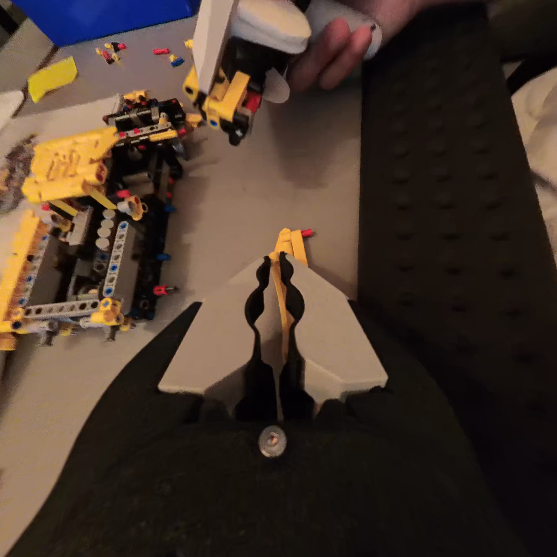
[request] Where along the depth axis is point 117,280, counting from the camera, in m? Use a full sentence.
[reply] The distance between the lens and point 117,280 is 0.148 m.
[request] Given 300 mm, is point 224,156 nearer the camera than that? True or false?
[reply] true
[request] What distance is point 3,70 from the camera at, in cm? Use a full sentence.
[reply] The camera is separated from point 3,70 by 41.3 cm.
